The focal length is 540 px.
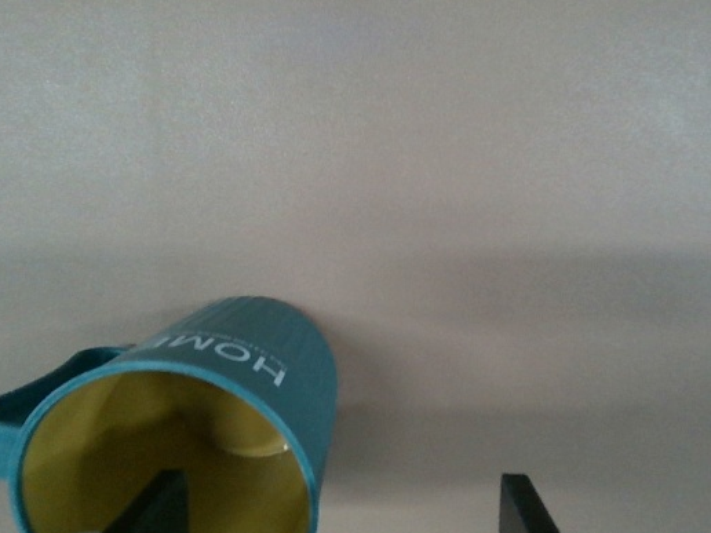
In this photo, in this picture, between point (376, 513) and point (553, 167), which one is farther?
point (376, 513)

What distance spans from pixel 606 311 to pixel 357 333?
10.7 cm

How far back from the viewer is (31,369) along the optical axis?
24.2 cm

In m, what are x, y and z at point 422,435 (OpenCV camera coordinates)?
(0.030, 0.076, 0.236)

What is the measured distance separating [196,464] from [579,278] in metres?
0.180

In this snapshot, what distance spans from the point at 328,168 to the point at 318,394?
0.091 meters

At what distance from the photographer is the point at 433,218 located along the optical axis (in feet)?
0.722

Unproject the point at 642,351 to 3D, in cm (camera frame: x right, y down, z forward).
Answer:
(12.5, 3.7, 22.3)

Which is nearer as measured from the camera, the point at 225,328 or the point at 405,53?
the point at 225,328

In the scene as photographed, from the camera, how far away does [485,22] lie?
0.206 meters

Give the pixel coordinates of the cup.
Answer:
[179, 462]

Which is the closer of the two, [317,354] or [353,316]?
[317,354]

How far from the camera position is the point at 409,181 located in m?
0.218

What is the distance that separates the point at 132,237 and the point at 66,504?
108mm

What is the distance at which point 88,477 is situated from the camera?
0.175m

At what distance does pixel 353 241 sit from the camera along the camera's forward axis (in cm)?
22.4

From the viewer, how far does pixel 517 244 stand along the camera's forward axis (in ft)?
0.719

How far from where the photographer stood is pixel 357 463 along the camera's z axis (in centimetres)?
24.0
